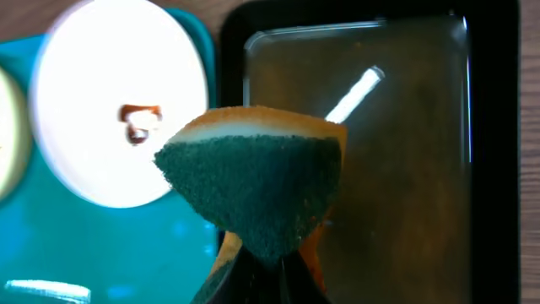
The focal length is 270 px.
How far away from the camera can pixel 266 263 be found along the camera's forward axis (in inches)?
3.04

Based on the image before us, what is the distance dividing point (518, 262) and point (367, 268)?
94 millimetres

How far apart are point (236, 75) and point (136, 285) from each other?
0.220 metres

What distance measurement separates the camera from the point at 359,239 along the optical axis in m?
0.211

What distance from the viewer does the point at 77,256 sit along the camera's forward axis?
281mm

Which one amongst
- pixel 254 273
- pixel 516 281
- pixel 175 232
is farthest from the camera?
pixel 175 232

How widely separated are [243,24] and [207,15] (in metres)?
0.056

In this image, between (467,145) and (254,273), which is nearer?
(254,273)

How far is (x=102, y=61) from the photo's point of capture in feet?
0.870

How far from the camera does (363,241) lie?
210 millimetres

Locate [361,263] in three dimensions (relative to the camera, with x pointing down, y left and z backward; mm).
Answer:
(86, -72, -210)

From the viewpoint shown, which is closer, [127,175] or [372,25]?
[372,25]

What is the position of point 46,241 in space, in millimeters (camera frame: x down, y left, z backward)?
(98, 238, -292)

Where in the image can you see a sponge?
(252, 186)

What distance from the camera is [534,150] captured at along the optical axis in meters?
0.182

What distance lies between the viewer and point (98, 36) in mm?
257

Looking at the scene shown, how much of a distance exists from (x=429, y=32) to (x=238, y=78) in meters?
0.149

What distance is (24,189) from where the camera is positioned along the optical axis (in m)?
0.302
